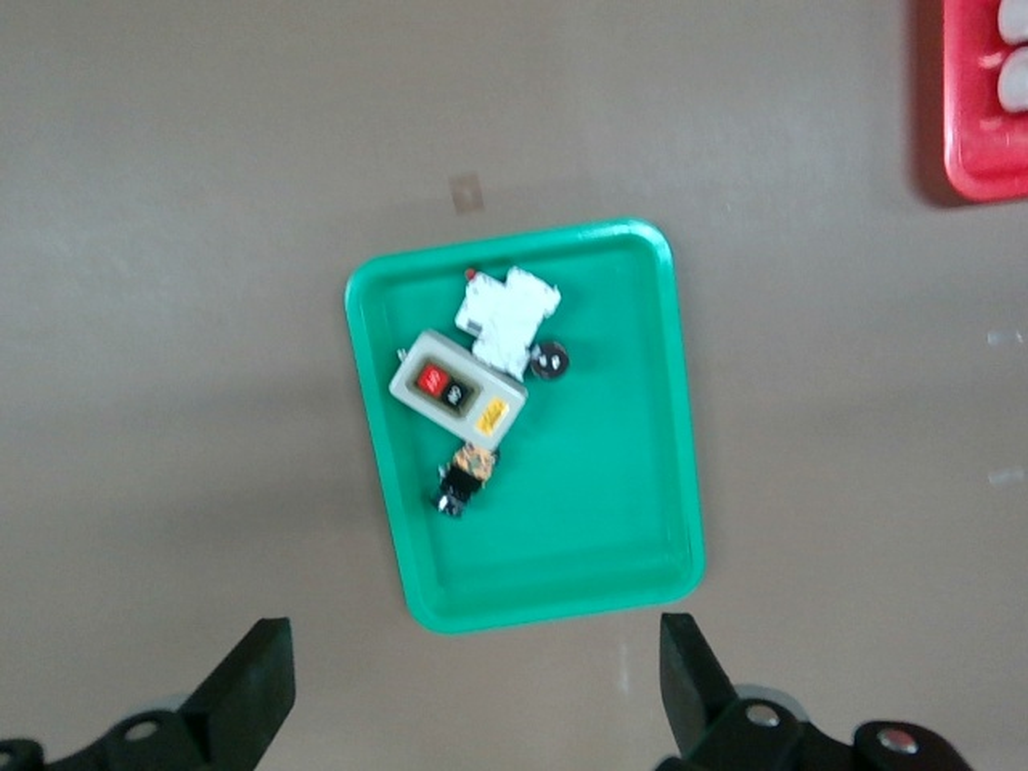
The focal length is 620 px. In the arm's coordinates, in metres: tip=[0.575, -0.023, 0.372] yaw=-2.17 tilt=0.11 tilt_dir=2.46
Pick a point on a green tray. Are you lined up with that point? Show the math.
Green tray: at (583, 526)
Where the gripper would land: (509, 389)
Offset right in the image ≈ 0.062 m
Offset up in the image ≈ -0.137 m
Image right, in the arm's axes = (cos(yaw), sin(yaw)) = (cos(-2.17), sin(-2.17)) = (-0.564, -0.826)
Image up, in the arm's axes = (-sin(yaw), cos(yaw)) = (0.826, -0.564)
Move = offset right * image right + offset up * image up = 0.062 * (-0.564, -0.826) + (-0.137) * (0.826, -0.564) = (-0.148, 0.026) m
New position = tip + move = (0.575, -0.023) + (-0.148, 0.026) = (0.427, 0.003) m
Length of the move = sqrt((-0.148)^2 + 0.026^2) = 0.150 m
Lined up (within 0.02 m)? 0.150 >= 0.02, so no
